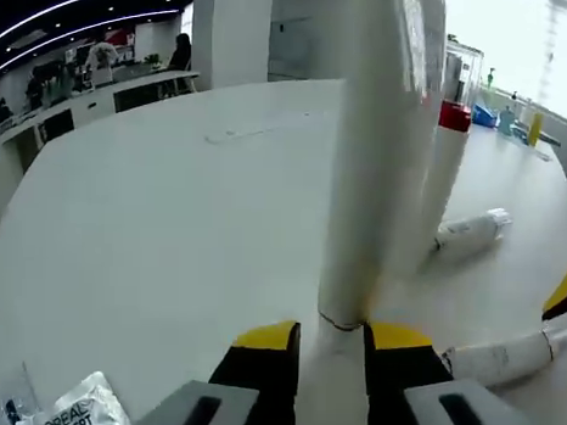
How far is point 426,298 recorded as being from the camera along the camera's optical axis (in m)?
0.159

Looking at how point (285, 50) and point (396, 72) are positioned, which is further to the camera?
point (285, 50)

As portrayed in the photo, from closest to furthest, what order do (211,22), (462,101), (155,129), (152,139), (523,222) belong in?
(462,101)
(523,222)
(152,139)
(155,129)
(211,22)

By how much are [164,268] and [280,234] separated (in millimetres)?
104

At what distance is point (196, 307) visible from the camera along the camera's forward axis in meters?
0.162

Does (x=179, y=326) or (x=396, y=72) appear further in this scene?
(x=179, y=326)

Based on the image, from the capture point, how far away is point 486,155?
41.9 centimetres

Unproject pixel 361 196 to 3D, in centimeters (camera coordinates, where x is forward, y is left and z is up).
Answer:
(7.3, -2.3, 0.5)

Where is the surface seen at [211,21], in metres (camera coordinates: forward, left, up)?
(1.928, 0.799, 1.820)

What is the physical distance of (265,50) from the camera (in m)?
2.390

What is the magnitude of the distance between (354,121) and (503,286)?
8.31 inches

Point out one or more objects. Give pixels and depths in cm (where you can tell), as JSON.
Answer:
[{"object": "white table", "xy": [169, 224], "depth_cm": 23.4}, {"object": "tall white tube", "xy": [382, 128], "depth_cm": 6.1}, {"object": "small white tube", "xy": [504, 357], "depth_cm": 8.4}, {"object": "clear box", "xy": [467, 68]}, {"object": "red collar", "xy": [452, 122], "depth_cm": 10.8}]

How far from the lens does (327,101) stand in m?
0.700

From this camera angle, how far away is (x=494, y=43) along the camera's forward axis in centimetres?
124.7

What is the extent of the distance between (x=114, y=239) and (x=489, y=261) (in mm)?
362

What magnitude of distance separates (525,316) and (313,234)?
20.3cm

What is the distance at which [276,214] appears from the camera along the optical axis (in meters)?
0.247

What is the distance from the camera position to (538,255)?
0.575ft
